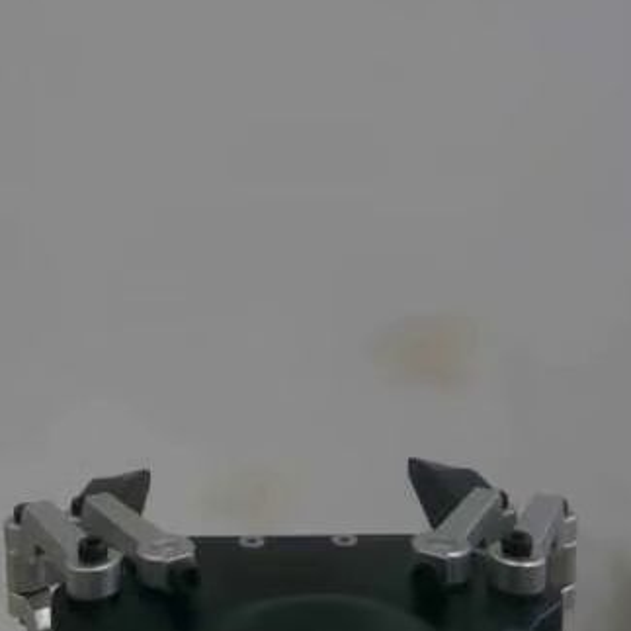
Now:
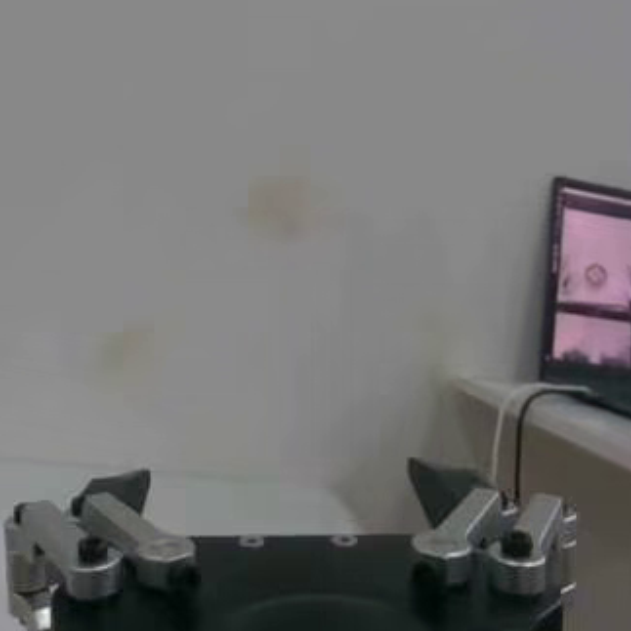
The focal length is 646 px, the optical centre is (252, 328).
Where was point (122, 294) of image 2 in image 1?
[247, 443]
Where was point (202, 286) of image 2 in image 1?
[337, 438]
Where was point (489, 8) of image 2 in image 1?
out of view
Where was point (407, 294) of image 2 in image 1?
[584, 455]
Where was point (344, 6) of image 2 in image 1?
[507, 129]
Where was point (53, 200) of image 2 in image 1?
[180, 339]
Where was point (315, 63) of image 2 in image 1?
[473, 191]
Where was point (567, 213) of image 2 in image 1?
out of view
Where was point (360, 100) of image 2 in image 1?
[525, 230]
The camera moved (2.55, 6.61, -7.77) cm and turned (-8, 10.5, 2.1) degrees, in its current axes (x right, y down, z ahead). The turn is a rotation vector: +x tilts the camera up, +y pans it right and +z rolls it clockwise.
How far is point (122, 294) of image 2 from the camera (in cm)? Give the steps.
Match in image 1: (247, 443)
Lens distortion: small
With the camera's turn undone = (247, 443) rotated by (8, -10.5, -2.1) degrees = (131, 355)
Disparity in y = 355 - 294 = 61 px
Pixels from centre = 355 - 328 = 27 px
Depth = (focal length · move down - pixels from centre · move ahead) / disparity = (646 · 6.61 - 27 · (-7.77)) / 61 = (4270.06 - (-209.79)) / 61 = 4479.85 / 61 = 73.4 cm
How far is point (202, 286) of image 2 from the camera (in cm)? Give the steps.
Match in image 1: (337, 438)
Lens distortion: small
With the camera's turn undone = (337, 438) rotated by (8, -10.5, -2.1) degrees = (220, 345)
Disparity in y = 345 - 286 = 59 px
Pixels from centre = 345 - 328 = 17 px
Depth = (focal length · move down - pixels from centre · move ahead) / disparity = (646 · 6.61 - 17 · (-7.77)) / 59 = (4270.06 - (-132.09)) / 59 = 4402.15 / 59 = 74.6 cm
